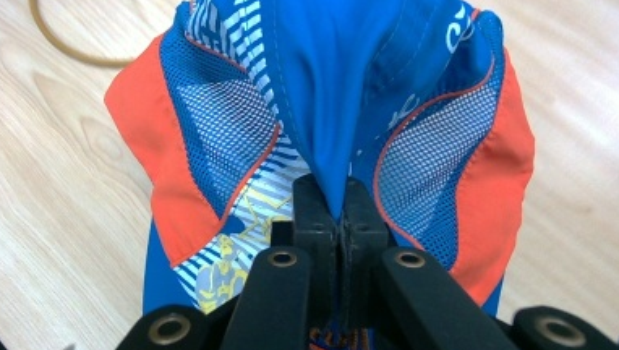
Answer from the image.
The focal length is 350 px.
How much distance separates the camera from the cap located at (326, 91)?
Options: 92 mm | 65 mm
92 mm
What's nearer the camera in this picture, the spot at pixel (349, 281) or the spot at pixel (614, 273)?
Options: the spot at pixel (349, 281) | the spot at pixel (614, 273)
the spot at pixel (349, 281)
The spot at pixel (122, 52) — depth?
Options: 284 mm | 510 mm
284 mm
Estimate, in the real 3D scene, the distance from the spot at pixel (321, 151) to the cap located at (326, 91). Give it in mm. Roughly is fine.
16 mm
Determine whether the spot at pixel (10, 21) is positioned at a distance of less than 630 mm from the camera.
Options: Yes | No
Yes
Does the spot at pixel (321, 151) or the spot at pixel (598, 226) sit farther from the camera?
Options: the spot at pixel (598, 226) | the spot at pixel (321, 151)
the spot at pixel (598, 226)
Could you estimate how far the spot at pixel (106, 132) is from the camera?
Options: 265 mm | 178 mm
265 mm
